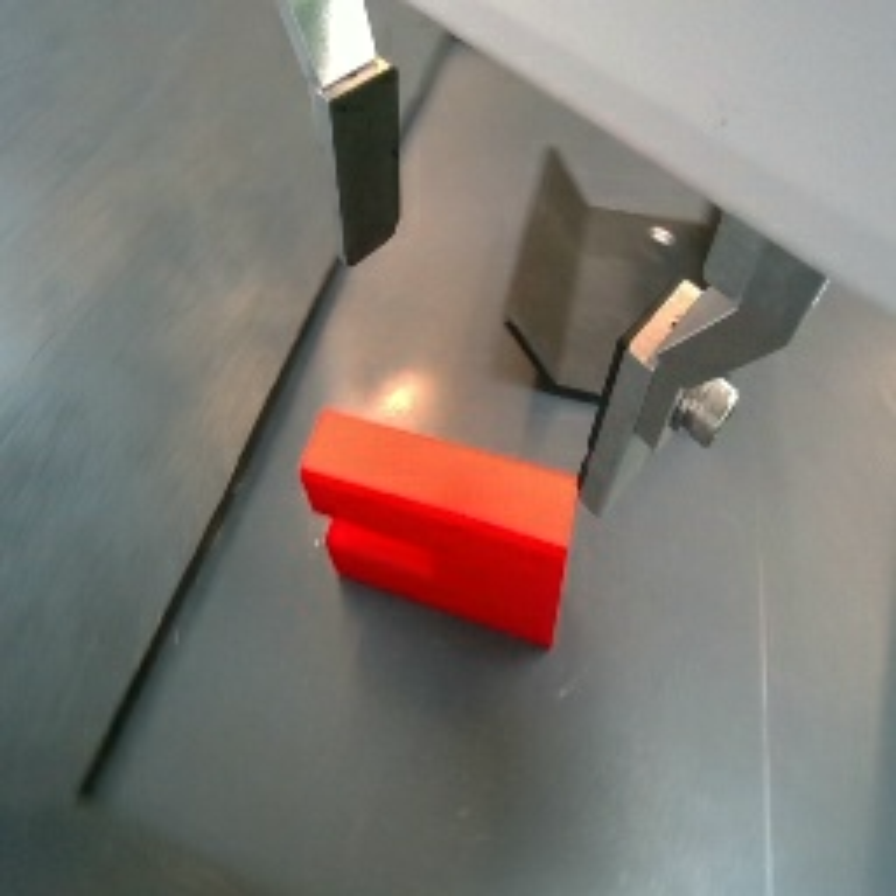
the red block width - 60mm
the red block length estimate - 97mm
the red block depth estimate - 194mm
